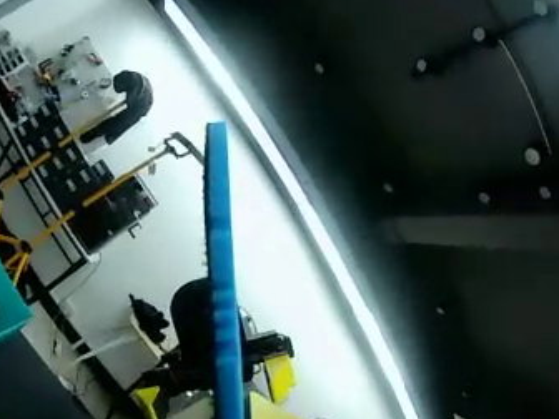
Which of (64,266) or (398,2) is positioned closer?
(398,2)

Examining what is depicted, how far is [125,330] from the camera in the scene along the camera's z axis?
2720 millimetres

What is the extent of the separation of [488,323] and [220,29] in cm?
401.5

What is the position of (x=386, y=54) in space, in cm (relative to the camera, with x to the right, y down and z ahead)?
(89.6, -128.7, 257.8)

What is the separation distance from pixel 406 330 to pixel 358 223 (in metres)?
1.439

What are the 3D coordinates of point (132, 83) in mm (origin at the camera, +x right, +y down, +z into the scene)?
(-1013, -949, 2268)

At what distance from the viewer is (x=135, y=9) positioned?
121.83 inches

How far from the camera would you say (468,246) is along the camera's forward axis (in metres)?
2.981

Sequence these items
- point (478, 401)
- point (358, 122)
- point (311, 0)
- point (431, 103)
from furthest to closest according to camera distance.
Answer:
1. point (478, 401)
2. point (358, 122)
3. point (311, 0)
4. point (431, 103)

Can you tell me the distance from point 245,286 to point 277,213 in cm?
76.7

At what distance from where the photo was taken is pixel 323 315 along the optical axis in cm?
348.3

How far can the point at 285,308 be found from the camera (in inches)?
130.23

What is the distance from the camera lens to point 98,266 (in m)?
2.704

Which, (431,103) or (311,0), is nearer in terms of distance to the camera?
(431,103)

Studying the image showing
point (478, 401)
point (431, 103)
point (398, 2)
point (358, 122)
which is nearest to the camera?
point (398, 2)

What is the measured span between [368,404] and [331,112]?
3306mm

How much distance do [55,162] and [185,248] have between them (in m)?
1.353

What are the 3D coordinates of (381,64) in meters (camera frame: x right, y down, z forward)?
(0.876, -1.237, 2.687)

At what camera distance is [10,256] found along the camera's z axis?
191.0 centimetres

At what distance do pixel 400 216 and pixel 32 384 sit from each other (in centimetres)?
324.9

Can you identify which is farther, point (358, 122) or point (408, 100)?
point (358, 122)

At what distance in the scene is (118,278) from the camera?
2751 mm

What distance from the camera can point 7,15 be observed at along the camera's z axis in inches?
78.40
